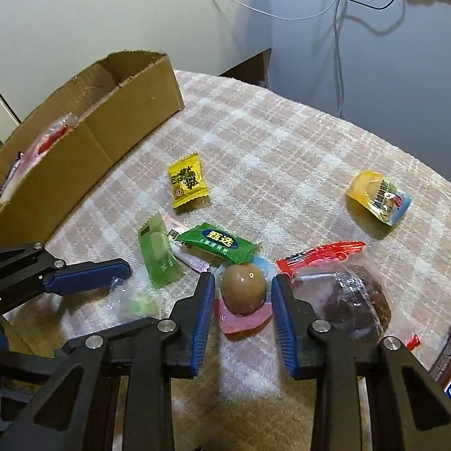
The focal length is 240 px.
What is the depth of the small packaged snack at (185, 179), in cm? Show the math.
Actual size ~ 2.5 cm
Edges: (170, 184), (202, 175)
Size in the image = sqrt((202 - 170)**2 + (184 - 175)**2) = 33 px
Distance from the camera = focal length * actual size / size in the image = 240 * 2.5 / 33 = 18.2 cm
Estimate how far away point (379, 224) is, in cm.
14.0
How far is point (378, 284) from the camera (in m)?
0.10
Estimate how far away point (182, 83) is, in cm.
25.5
